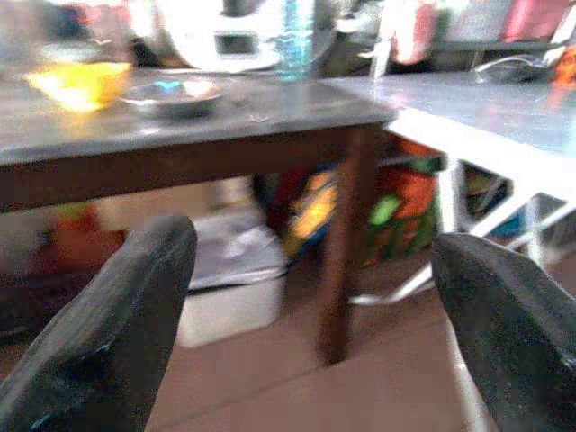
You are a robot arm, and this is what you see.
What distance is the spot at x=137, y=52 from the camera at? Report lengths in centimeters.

Around 92.6 cm

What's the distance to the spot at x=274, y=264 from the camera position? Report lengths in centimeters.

Around 99.8 cm

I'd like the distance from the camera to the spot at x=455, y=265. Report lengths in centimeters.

Around 9.1 cm

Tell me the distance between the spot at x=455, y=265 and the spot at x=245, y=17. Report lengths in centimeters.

Around 96.4 cm

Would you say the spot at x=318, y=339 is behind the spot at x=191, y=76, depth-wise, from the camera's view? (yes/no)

Yes

